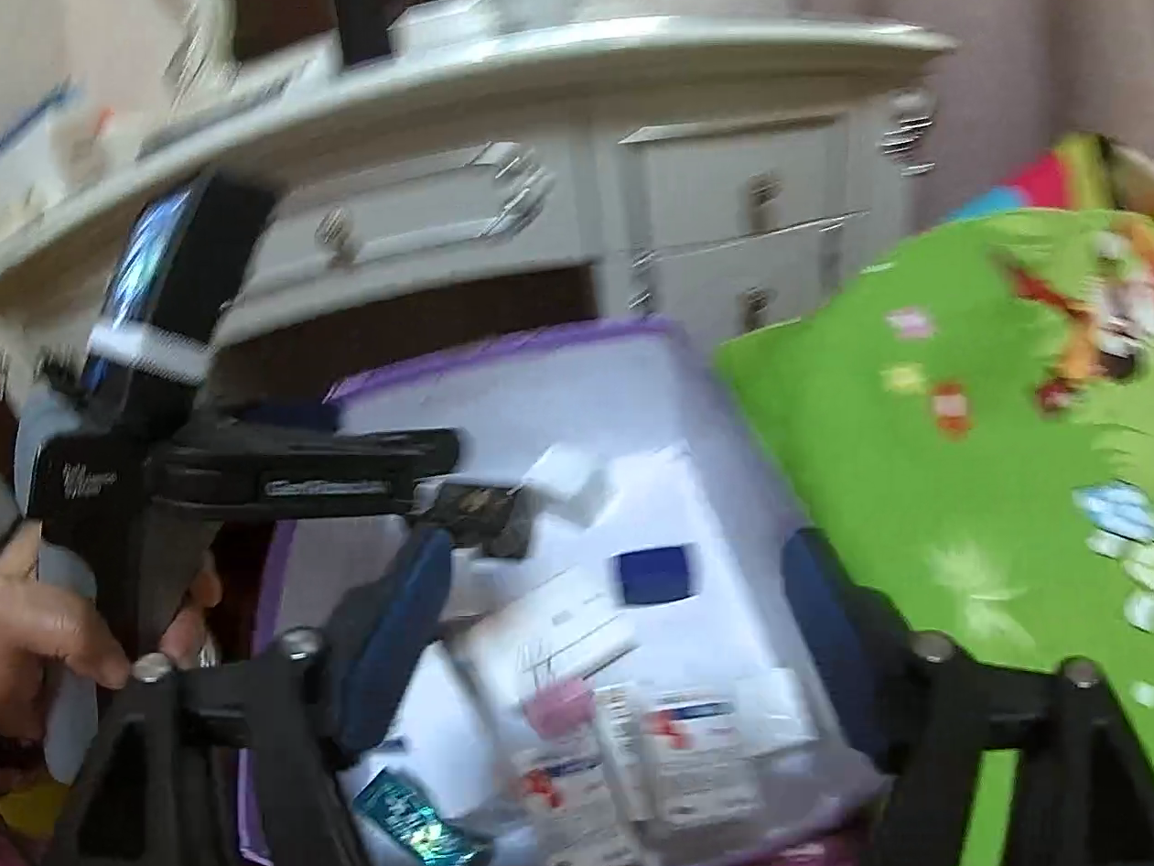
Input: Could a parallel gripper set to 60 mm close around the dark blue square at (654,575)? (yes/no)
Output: Yes.
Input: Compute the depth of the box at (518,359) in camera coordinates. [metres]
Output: Roughly 0.376 m.
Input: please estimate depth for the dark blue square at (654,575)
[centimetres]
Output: Roughly 30.6 cm.
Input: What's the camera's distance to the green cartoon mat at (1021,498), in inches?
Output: Roughly 8.0 in.
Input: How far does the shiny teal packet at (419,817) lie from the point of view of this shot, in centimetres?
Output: Roughly 18.1 cm.
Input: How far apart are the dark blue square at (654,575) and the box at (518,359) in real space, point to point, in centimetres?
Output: Roughly 16.8 cm.
